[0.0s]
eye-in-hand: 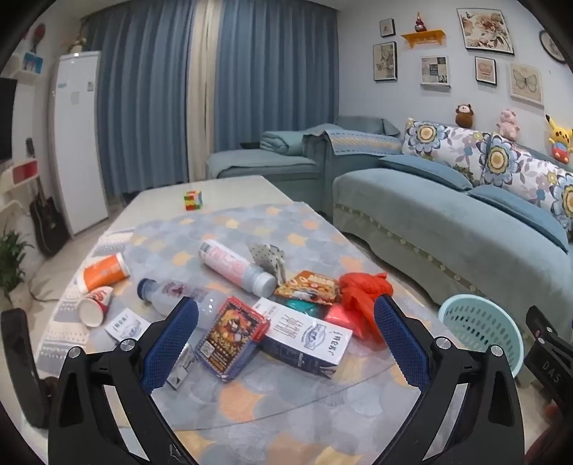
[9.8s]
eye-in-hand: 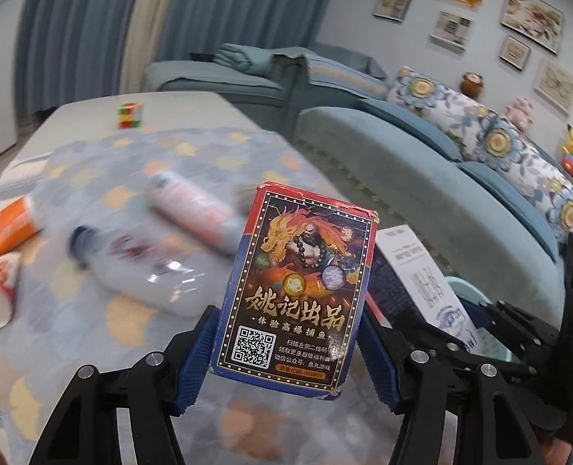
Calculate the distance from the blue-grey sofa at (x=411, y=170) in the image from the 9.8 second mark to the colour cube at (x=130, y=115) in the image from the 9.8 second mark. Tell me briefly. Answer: My estimate is 0.91 m.
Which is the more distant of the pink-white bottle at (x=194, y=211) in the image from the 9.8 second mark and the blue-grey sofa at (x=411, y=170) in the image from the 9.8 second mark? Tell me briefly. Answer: Looks like the blue-grey sofa.
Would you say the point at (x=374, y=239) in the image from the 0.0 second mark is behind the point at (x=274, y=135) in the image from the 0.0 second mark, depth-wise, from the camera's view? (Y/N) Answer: N.
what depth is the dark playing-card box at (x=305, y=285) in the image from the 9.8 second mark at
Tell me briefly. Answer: About 0.10 m from the camera.
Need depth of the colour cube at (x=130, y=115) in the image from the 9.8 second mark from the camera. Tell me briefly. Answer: 0.49 m or so.
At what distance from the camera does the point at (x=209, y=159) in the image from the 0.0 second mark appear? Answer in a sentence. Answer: The camera is 1.81 m from the point at (x=209, y=159) in the image from the 0.0 second mark.
